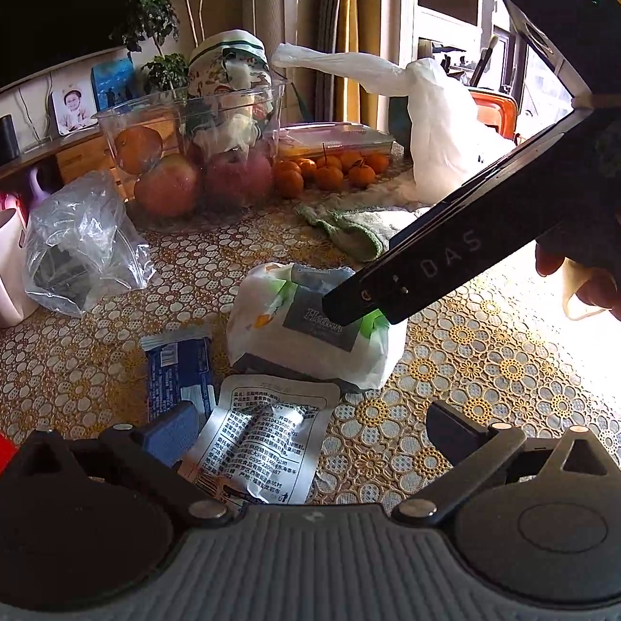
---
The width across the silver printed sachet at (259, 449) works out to 0.06 m.
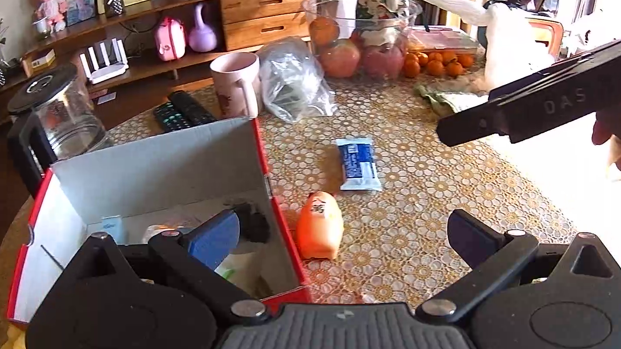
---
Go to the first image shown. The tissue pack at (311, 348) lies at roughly 0.22 m from the camera.
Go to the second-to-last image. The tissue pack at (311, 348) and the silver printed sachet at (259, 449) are 0.07 m apart.
